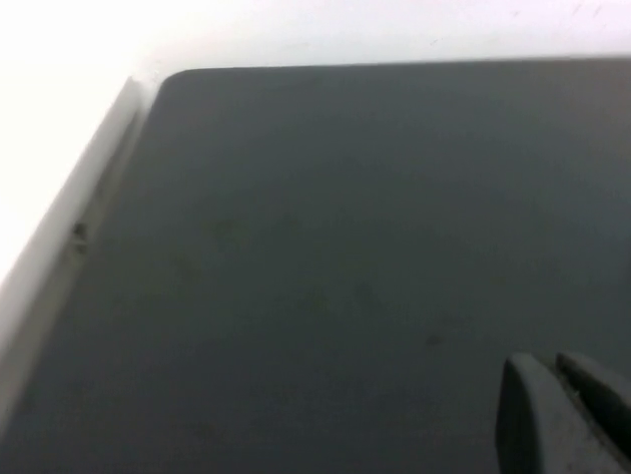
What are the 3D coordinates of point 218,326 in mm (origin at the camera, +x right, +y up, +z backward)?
(-53, -49, -329)

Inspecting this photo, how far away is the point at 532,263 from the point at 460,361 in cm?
7.9

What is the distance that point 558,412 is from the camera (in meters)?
0.088

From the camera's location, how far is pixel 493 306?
1.035ft

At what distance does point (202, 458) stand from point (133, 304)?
0.360 feet

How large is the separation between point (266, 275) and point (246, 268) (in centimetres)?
1.4

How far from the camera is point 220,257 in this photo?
367 millimetres

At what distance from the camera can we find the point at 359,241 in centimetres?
36.3

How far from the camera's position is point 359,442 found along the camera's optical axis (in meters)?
0.271

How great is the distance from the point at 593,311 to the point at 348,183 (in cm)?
17.0

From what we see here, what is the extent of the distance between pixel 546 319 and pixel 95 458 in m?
0.229

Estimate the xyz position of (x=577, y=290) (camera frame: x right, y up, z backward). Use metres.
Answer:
(0.136, -0.028, -0.319)

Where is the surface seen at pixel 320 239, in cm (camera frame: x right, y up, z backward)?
(0.3, -0.1, -36.8)

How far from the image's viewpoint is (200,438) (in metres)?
0.284

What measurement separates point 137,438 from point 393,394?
124 millimetres

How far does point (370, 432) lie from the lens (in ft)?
0.900

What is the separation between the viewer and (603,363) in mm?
285

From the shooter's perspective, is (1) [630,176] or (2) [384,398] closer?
(2) [384,398]

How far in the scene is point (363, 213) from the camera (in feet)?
1.249

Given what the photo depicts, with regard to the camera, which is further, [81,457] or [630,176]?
[630,176]
